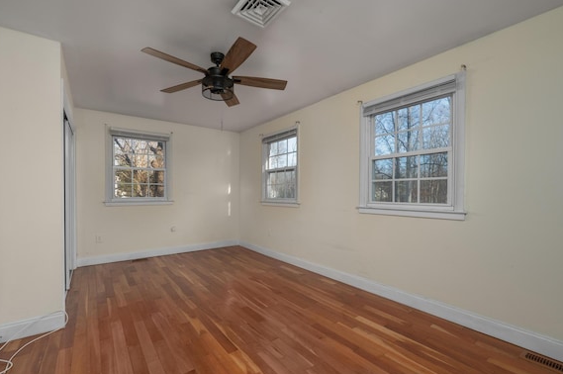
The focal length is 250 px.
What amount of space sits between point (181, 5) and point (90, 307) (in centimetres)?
296

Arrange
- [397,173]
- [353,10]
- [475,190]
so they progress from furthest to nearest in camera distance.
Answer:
[397,173], [475,190], [353,10]

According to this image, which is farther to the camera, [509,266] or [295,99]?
[295,99]

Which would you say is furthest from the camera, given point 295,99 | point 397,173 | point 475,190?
point 295,99

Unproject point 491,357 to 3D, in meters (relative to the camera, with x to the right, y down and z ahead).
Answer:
(1.54, 1.26, 1.90)

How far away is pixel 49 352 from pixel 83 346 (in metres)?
0.21

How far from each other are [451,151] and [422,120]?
0.47 metres

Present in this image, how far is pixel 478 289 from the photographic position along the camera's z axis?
2.28 m

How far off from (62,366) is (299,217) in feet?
10.4

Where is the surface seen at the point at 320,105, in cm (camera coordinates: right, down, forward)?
(56, -120, 379)

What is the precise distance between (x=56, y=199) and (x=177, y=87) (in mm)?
1513

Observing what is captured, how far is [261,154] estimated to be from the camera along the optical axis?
16.4ft

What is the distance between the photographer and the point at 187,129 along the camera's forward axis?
5.00 m

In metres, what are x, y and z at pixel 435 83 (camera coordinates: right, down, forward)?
(1.49, -1.00, 2.55)

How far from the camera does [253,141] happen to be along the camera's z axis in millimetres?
5248

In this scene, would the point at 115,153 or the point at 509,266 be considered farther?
the point at 115,153

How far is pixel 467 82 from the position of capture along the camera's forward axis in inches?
94.3

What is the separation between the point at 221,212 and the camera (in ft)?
17.8

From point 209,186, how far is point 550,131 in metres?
4.86

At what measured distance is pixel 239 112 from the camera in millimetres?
4275

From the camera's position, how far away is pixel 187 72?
2.84 metres

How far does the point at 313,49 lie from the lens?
2.44 metres
